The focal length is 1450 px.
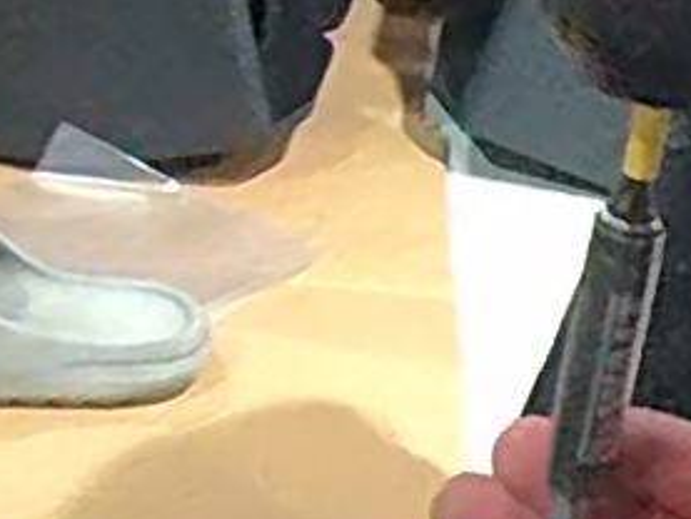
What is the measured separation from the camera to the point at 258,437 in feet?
2.804

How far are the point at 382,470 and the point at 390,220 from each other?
315mm

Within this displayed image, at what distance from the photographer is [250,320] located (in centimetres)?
95.7

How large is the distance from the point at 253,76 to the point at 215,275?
1.787ft

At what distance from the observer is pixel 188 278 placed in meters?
0.994

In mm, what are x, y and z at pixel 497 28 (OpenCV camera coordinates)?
(123, -187, 1168)

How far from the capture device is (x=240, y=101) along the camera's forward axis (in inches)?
60.11

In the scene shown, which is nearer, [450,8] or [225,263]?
[225,263]

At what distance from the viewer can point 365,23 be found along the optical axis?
152.7cm

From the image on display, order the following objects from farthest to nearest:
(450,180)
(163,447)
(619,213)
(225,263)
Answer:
(450,180) > (225,263) > (163,447) > (619,213)

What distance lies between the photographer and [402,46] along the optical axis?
1.567 metres

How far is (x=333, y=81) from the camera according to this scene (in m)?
1.281

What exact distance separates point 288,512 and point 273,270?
24.6 centimetres

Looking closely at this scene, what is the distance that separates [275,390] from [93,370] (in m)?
0.112

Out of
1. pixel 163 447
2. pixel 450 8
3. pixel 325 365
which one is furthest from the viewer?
pixel 450 8

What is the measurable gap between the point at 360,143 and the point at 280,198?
0.118 meters

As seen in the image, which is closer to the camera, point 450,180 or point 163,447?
point 163,447

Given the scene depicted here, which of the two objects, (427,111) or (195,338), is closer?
(195,338)

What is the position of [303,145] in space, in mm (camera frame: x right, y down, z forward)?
(-34, -92, 1175)

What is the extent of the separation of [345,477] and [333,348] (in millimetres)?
125

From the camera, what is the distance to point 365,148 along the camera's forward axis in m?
1.214

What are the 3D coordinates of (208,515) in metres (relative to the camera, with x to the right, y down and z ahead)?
(-0.076, 0.141, 0.815)

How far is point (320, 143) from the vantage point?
3.888ft
